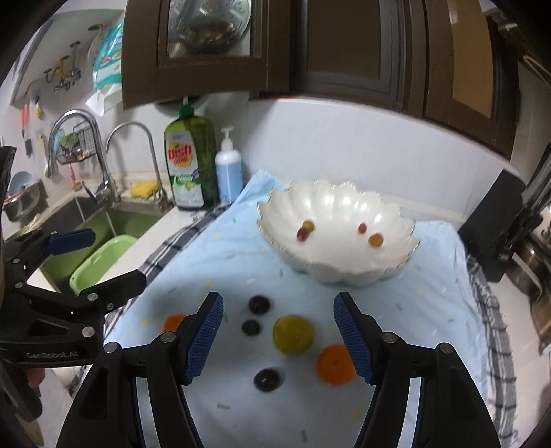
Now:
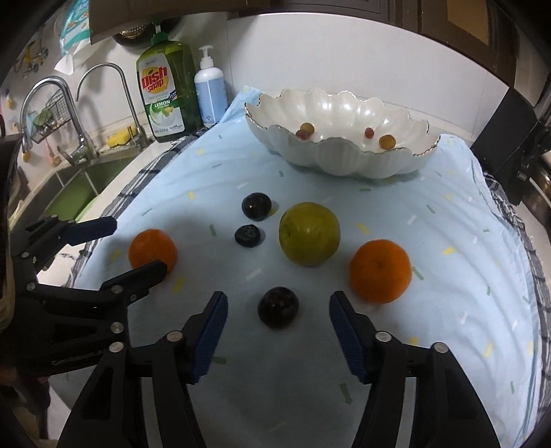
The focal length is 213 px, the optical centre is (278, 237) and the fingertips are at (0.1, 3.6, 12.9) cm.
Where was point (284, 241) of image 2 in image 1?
[275, 337]
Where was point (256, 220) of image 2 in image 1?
[258, 315]
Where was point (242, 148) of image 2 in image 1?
[252, 238]
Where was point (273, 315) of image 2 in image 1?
[263, 385]
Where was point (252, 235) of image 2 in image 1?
[254, 329]
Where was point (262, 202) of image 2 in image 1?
[263, 303]
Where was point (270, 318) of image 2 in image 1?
[261, 385]
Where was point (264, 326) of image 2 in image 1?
[257, 390]
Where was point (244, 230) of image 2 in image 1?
[248, 324]
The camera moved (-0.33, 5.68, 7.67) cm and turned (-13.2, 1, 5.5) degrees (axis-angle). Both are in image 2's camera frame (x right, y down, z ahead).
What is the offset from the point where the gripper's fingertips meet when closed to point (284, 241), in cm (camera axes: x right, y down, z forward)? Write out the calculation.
Same point in image 1: (275, 337)
Lens distortion: too large to triangulate
Estimated depth: about 15.8 cm
Right of the camera = (x - centre x) * depth / focal length = (284 - 278) * 15.8 / 213 = 0.4 cm
Down from the camera = (y - centre y) * depth / focal length = (241 - 237) * 15.8 / 213 = 0.3 cm
From the fingertips = (right, down, depth) - fingertips = (0.4, 0.3, 15.8) - (0.1, 3.6, 12.9) = (0.3, -3.3, 2.9) cm
Would closing now pinch that exact spot? no
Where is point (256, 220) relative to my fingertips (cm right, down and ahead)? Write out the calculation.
Same point in image 1: (258, 315)
Lens distortion: too large to triangulate
Estimated depth: about 20.2 cm
Right of the camera = (x - centre x) * depth / focal length = (256 - 278) * 20.2 / 213 = -2.1 cm
Down from the camera = (y - centre y) * depth / focal length = (220 - 237) * 20.2 / 213 = -1.6 cm
From the fingertips = (right, down, depth) - fingertips = (-2.1, -1.6, 20.2) - (0.1, 3.6, 12.9) = (-2.2, -5.2, 7.3) cm
Would closing now pinch that exact spot? no
